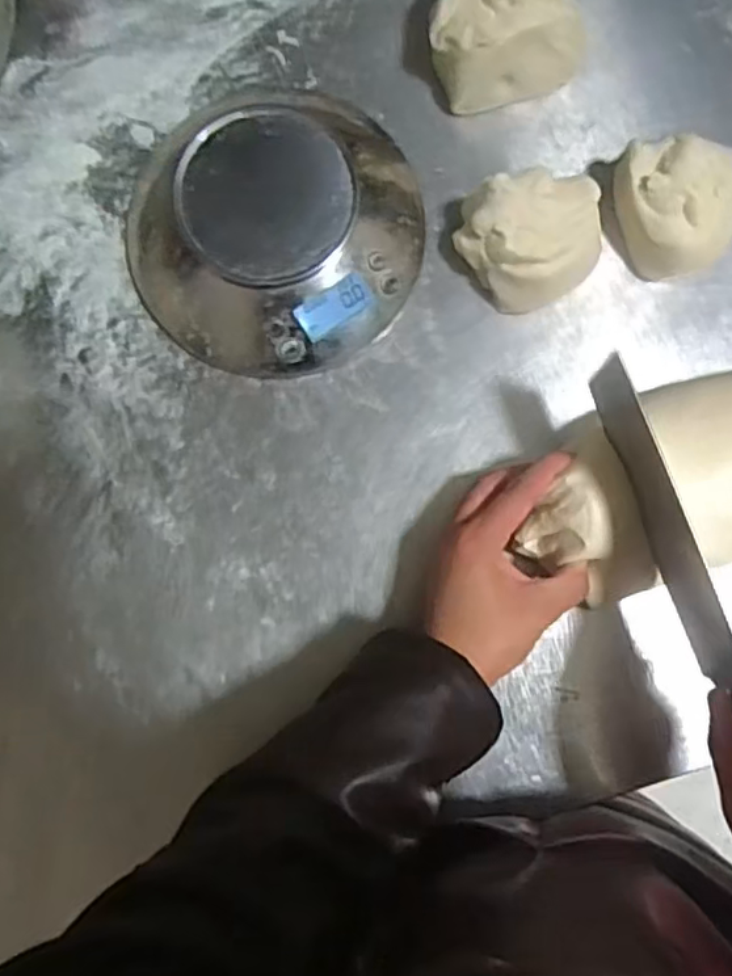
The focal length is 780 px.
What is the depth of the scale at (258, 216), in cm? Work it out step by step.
Edge pixels: (125, 233), (426, 233)
Actual size ≈ 19.2 cm
Apparent size = 426 - 125 = 301 px
Distance = focal length × actual size / apparent size = 780 × 19.2 / 301 = 49.8 cm
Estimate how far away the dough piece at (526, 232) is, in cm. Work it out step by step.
Edge pixels: (452, 241), (601, 241)
Actual size ≈ 9.7 cm
Apparent size = 601 - 452 = 149 px
Distance = focal length × actual size / apparent size = 780 × 9.7 / 149 = 50.8 cm
